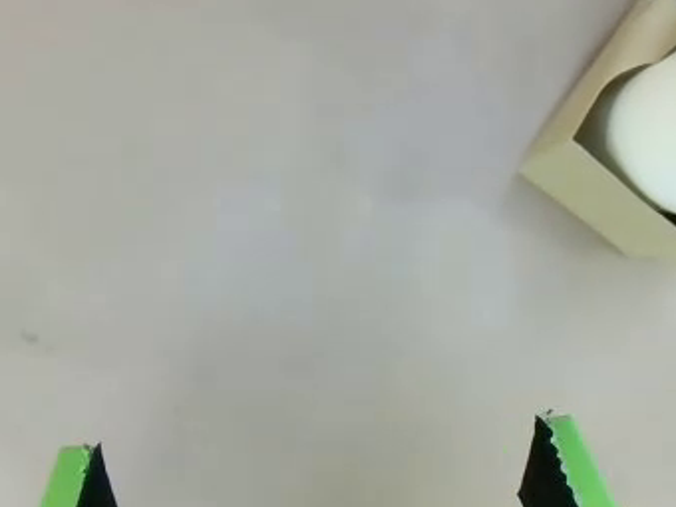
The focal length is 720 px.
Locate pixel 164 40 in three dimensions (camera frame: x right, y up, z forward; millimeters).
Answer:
(-97, 121, 389)

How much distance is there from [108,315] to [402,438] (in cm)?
17.6

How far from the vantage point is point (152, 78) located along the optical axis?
0.39m

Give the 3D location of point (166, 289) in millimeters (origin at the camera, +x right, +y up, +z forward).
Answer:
(-93, -19, 385)

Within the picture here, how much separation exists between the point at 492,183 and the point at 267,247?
0.418 ft

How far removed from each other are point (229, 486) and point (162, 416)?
5.4 cm

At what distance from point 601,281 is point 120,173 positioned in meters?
0.28

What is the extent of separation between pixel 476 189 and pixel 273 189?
0.11 m

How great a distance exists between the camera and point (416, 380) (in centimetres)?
38.5

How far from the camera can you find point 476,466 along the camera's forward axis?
384 millimetres

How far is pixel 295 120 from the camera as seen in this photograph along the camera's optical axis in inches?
15.30

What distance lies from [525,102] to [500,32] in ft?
0.14

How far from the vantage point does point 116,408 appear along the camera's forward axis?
38.2 cm

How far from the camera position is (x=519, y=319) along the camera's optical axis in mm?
387

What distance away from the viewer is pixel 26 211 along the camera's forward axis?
1.263ft

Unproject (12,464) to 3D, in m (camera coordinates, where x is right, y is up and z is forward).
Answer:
(-0.189, -0.123, 0.380)

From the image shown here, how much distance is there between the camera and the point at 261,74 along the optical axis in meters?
0.39

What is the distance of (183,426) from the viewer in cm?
38.2
